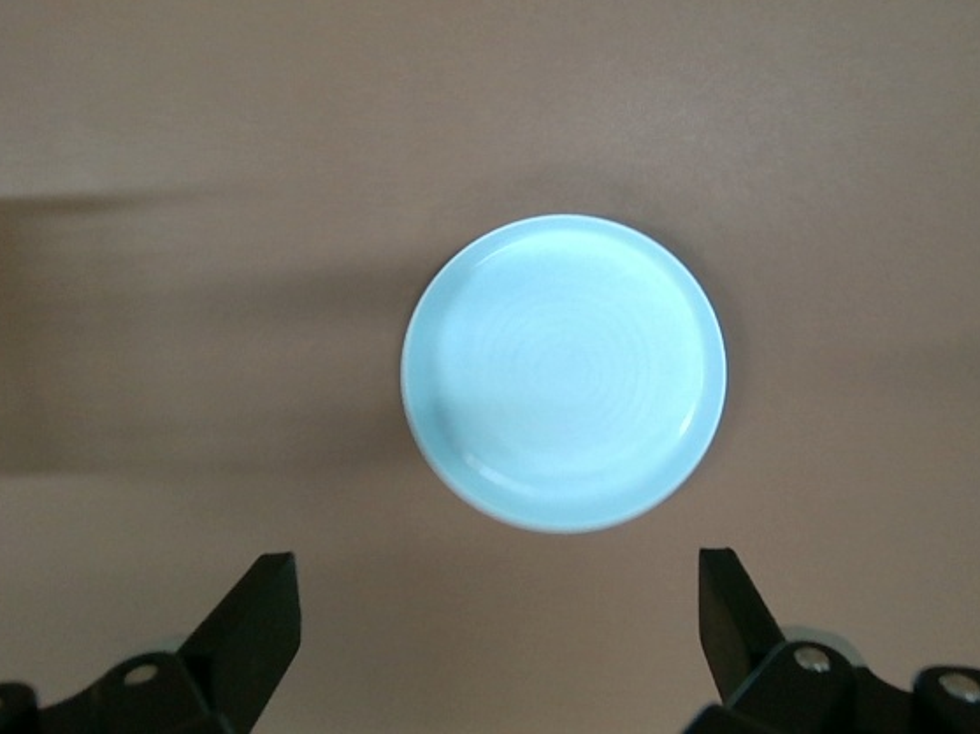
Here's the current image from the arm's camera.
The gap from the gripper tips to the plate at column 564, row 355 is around nine inches.
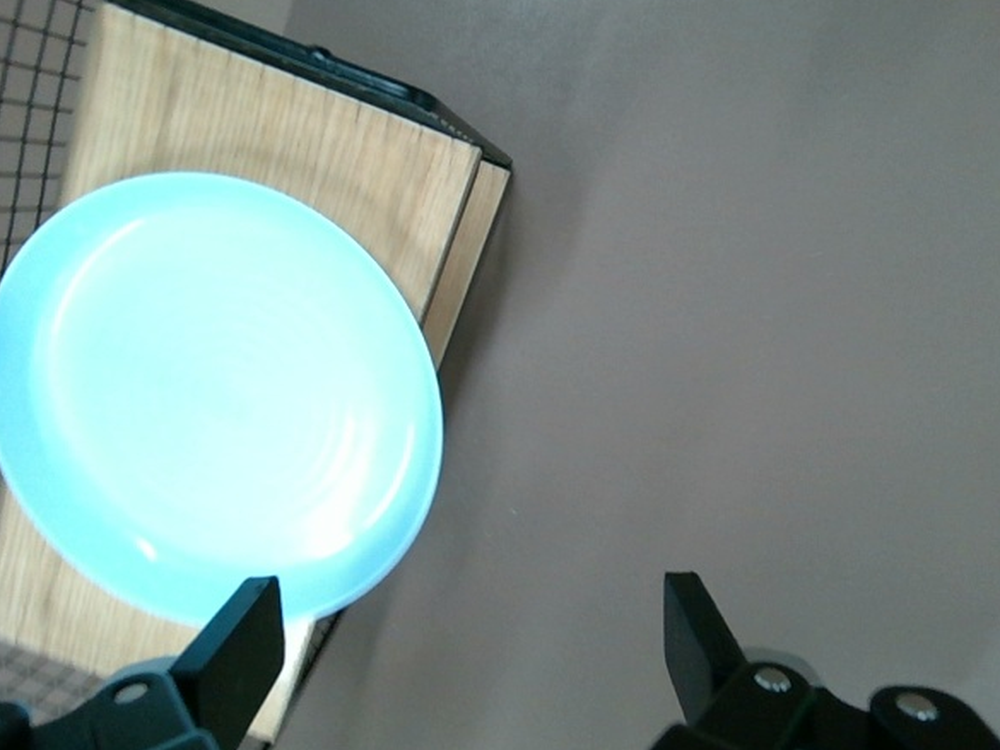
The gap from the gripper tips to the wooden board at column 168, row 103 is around eight inches.
